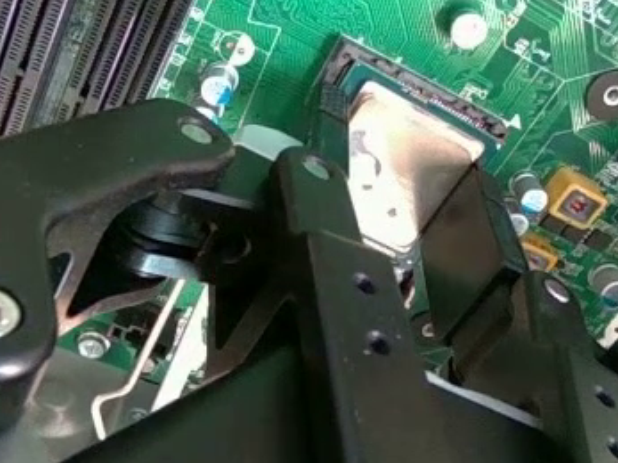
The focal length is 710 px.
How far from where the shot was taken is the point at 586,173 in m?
0.16

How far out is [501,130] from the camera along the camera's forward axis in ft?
0.50

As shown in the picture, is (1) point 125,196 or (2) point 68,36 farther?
(2) point 68,36

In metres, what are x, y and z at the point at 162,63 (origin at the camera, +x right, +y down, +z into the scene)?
(-0.029, -0.033, 0.141)

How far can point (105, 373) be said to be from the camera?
0.20m

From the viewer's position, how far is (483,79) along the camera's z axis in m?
0.15

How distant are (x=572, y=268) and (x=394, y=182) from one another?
56 mm

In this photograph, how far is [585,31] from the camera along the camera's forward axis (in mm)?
141

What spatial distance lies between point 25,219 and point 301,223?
3.5 cm

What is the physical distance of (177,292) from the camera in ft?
0.56

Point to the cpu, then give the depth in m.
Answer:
(405, 150), 0.150 m

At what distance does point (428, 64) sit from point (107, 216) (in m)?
0.08

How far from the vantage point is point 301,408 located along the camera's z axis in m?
0.08

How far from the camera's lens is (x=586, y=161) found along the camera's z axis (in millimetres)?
158

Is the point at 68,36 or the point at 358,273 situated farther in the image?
the point at 68,36

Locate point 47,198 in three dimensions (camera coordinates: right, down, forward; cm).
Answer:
(-3.0, -0.4, 8.3)

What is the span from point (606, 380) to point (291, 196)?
0.172ft

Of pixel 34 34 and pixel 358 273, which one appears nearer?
pixel 358 273
